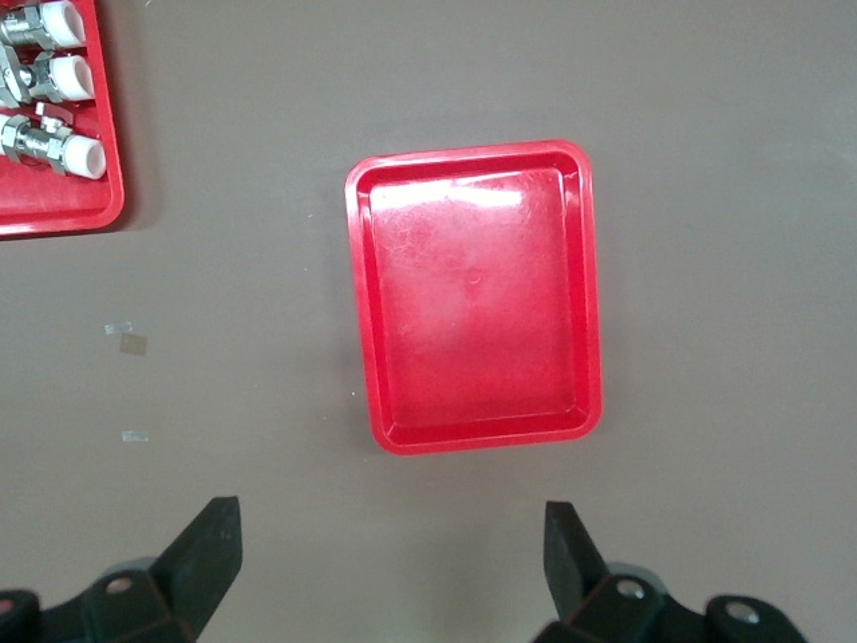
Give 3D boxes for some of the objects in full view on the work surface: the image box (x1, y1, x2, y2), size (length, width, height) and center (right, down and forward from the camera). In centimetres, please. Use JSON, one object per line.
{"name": "red plastic tray", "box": [345, 141, 601, 454], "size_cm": [32.8, 26.2, 3.1], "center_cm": [5.4, -2.2, 58.4]}

